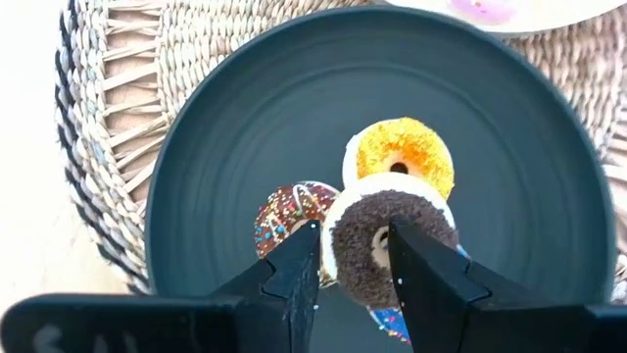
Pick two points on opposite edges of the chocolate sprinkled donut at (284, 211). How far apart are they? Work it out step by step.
Real span ≈ 3.9 cm
Opposite edges: (255, 232), (330, 186)
Span in pixels = √((330 - 255)² + (232 - 186)²) = 88 px
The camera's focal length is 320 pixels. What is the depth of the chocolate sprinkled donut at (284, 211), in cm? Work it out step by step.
Depth = focal length · real span / span in pixels = 320 · 3.9 / 88 = 14.2 cm
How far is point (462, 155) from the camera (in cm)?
15.7
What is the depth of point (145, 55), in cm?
18.4
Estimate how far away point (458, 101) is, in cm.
15.4
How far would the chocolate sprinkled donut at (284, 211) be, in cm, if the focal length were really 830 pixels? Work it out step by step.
Depth = focal length · real span / span in pixels = 830 · 3.9 / 88 = 36.8 cm
